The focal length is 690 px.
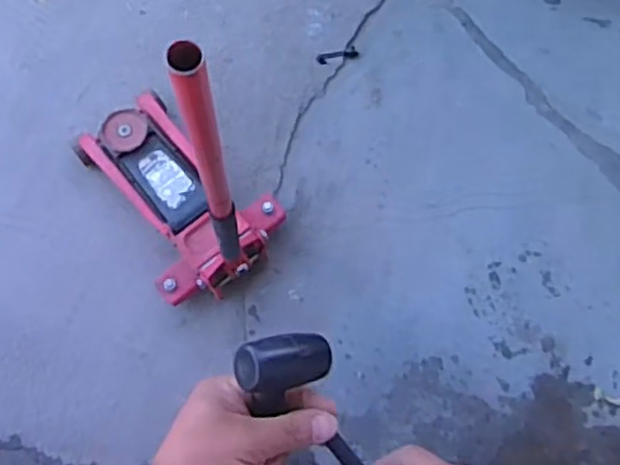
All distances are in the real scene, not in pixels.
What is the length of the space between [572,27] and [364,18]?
0.572 meters

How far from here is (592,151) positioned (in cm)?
170.2

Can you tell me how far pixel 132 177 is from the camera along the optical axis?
1.625 m

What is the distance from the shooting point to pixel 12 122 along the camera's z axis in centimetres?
181.1

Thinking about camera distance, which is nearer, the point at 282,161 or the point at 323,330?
the point at 323,330

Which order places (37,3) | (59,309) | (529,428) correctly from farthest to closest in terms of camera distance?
(37,3) → (59,309) → (529,428)

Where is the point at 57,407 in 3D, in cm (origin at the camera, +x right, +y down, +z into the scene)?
(-55.3, 37.7, 157.6)

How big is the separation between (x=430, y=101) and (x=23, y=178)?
106.1cm

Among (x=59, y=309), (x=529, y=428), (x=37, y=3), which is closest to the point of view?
(x=529, y=428)

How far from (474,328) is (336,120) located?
61.9 cm

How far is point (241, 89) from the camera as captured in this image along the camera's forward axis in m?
1.800

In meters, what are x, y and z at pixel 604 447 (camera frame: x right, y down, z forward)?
(0.593, 0.425, 1.450)

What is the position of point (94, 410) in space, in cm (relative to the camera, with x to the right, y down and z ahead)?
(-47.4, 38.4, 158.2)

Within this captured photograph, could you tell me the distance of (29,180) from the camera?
5.766 ft

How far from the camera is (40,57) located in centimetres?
187.1

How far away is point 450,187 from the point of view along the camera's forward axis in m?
1.676

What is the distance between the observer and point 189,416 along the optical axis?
0.485 metres

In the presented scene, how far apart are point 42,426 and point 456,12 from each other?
1.465m

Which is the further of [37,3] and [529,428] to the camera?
[37,3]

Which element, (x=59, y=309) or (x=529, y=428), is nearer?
(x=529, y=428)

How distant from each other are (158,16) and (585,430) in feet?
4.840

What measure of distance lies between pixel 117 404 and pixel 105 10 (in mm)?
1061

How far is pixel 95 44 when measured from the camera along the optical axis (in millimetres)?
1865
